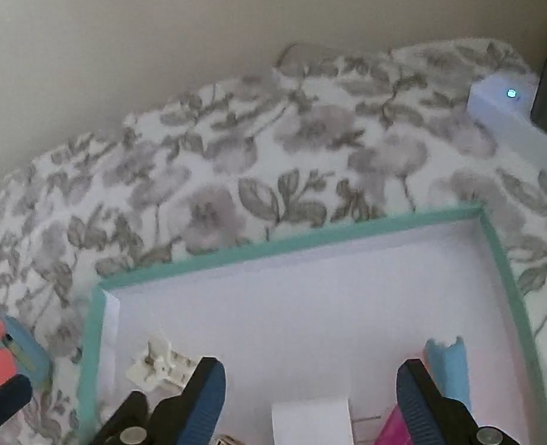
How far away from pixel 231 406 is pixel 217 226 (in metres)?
0.144

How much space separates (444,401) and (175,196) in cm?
30.1

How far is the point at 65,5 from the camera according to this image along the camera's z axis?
1.186 feet

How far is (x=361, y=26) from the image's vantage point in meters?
0.400

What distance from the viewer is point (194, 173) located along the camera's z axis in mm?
347

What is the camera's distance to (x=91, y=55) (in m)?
0.426

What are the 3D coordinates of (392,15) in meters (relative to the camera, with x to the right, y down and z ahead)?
(0.137, -0.260, 0.384)

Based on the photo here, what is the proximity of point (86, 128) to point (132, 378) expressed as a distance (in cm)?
45.4

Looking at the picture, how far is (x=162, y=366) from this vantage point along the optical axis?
0.195m

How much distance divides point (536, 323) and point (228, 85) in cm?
39.8

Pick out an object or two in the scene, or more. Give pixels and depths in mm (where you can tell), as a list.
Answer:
- white power strip (528,126): 234 mm
- white charger plug (311,433): 165 mm
- teal-rimmed white tray (519,289)

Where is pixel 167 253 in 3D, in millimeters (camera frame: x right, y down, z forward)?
(-89, 24, 296)

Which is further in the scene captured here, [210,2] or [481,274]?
[210,2]

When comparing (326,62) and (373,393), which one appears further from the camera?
(326,62)

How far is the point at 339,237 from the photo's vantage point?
0.236 meters

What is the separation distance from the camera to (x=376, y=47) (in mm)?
418

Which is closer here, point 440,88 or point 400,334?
point 400,334

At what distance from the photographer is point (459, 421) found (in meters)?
0.069
